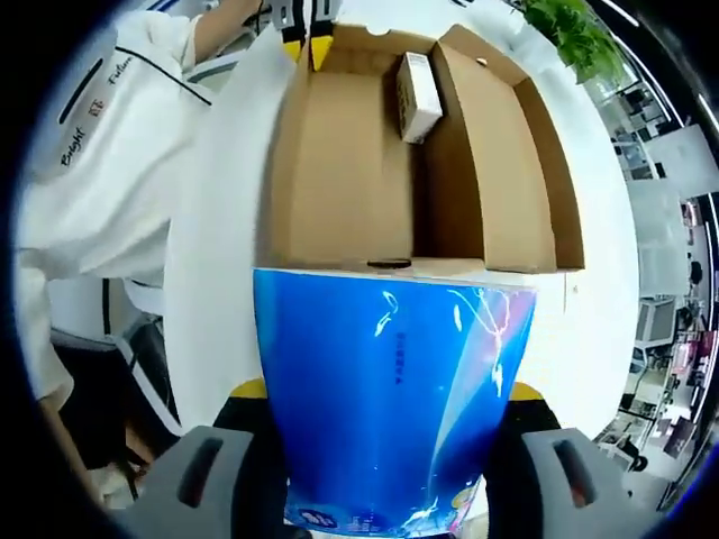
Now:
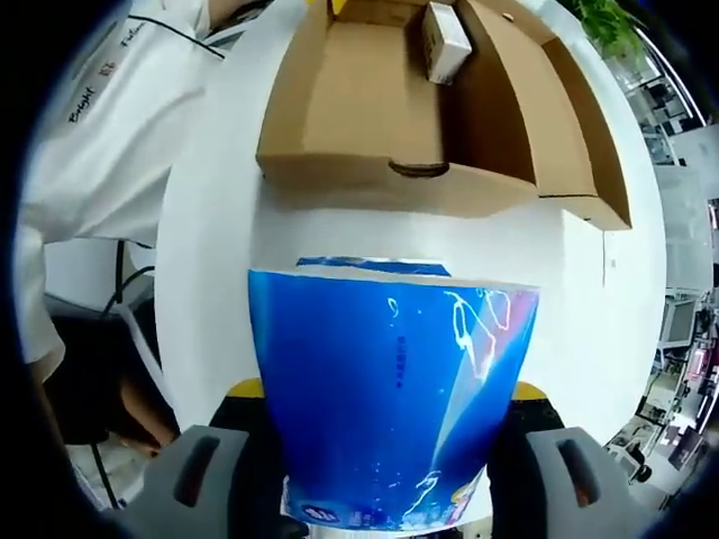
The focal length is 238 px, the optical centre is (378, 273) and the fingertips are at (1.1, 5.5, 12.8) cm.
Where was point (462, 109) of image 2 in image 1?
[432, 171]
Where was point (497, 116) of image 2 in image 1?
[459, 190]
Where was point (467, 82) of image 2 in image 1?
[437, 144]
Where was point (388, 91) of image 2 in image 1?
[364, 158]
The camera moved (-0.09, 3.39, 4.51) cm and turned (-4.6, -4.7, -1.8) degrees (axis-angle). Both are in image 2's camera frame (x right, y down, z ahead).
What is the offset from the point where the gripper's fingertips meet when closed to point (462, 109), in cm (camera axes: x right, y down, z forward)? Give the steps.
Same point in image 1: (432, 171)
Lens distortion: too large to triangulate
Depth by eye ≈ 18.0 cm
Right of the camera ≈ 8.1 cm
Down from the camera ≈ -16.0 cm
Offset = (right, down, depth) - fingertips = (8.1, -16.0, 18.0) - (1.1, 5.5, 12.8) = (7.0, -21.5, 5.2) cm
Between the fingers? no
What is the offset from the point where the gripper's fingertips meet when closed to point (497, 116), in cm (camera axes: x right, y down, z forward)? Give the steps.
Same point in image 1: (459, 190)
Lens distortion: too large to triangulate
Depth by eye ≈ 13.5 cm
Right of the camera ≈ 9.1 cm
Down from the camera ≈ -12.1 cm
Offset = (right, down, depth) - fingertips = (9.1, -12.1, 13.5) - (1.1, 5.5, 12.8) = (8.0, -17.6, 0.7) cm
Between the fingers? no
